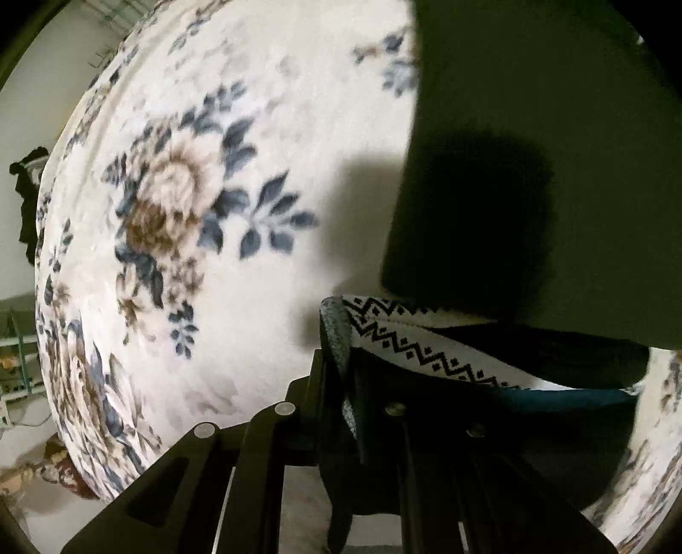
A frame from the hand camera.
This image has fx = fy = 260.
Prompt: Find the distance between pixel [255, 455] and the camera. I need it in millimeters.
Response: It's 56 mm away.

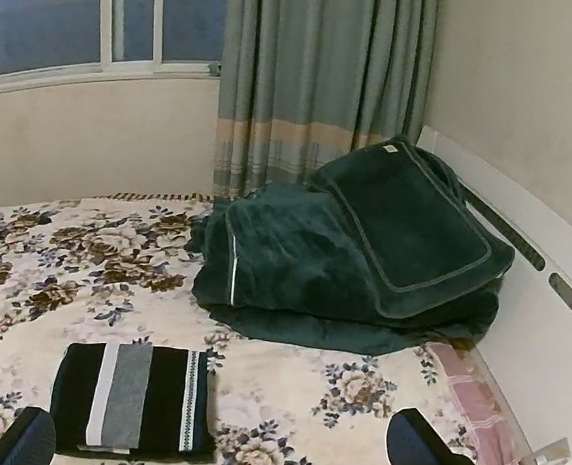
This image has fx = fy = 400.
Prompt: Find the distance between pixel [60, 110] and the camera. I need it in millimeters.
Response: It's 1491 mm away.

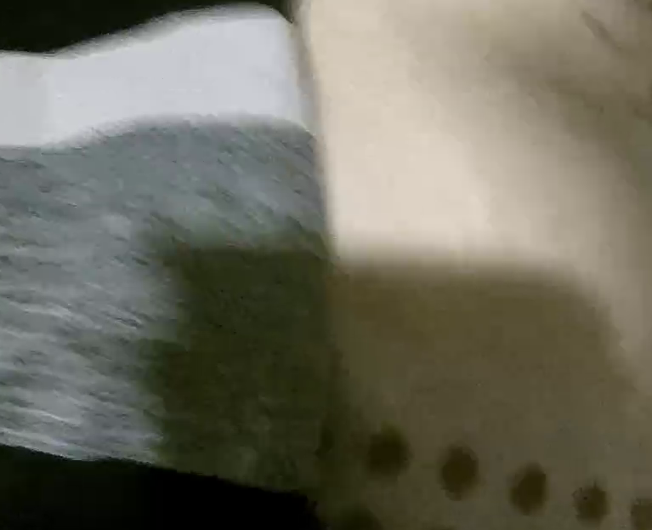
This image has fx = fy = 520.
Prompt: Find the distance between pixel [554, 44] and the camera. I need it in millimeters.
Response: It's 146 mm away.

